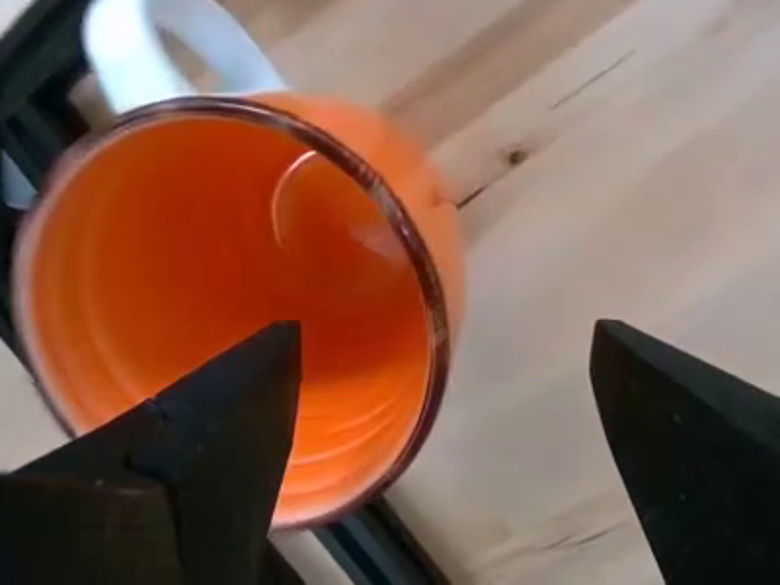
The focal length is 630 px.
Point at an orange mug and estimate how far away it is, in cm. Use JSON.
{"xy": [238, 303], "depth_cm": 19.4}
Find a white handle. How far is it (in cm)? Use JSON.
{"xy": [153, 49], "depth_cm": 12.4}
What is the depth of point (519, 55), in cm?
19.1
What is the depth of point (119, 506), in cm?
4.9
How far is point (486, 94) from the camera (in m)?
0.196
